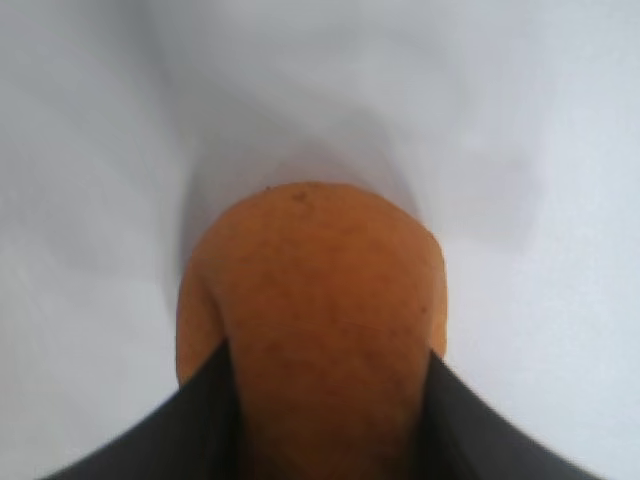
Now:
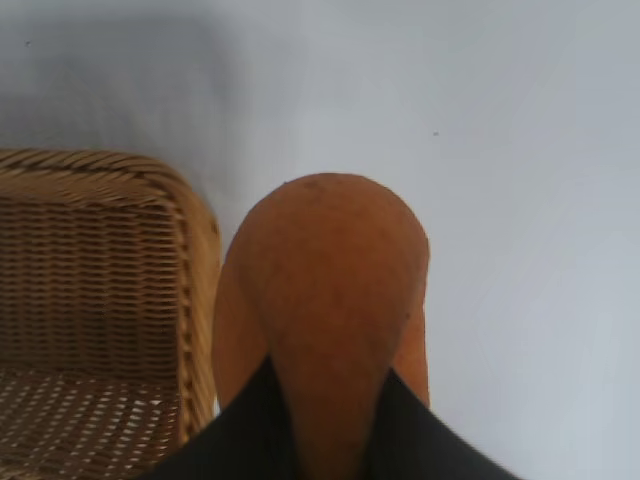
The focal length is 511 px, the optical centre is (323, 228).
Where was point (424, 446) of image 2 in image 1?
on the gripper
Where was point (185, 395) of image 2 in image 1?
out of view
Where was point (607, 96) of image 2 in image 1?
out of view
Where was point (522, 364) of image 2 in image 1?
[564, 336]
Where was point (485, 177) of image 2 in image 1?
out of view
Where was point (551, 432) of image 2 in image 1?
out of view
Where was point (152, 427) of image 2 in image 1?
out of view
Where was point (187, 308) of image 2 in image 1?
out of view
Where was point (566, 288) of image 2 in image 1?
out of view
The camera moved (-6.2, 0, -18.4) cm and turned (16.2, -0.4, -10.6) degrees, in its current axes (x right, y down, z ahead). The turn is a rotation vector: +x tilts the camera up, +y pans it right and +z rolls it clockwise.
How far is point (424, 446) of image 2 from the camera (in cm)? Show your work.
Match in image 1: it moves with the camera, so can't triangulate
Depth: about 7.2 cm
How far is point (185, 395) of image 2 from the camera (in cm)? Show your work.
Match in image 1: out of view, so can't triangulate
Depth: about 25.4 cm
